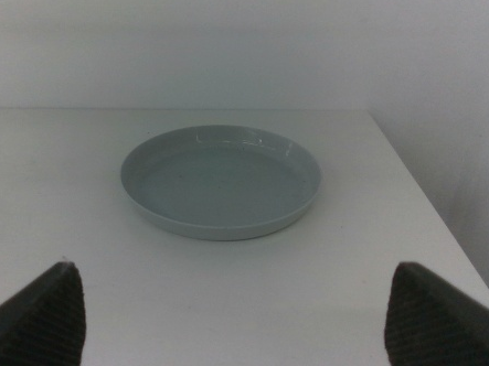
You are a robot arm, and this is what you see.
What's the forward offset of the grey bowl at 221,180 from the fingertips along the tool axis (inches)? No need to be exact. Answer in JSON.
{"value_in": 14}
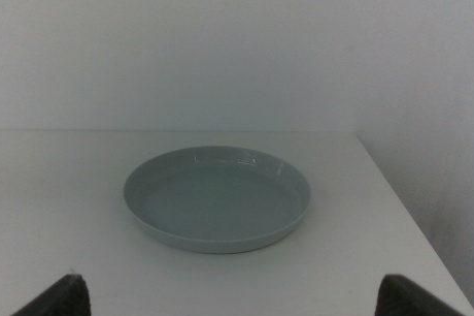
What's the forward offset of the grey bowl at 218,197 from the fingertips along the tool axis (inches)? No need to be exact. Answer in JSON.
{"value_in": 14}
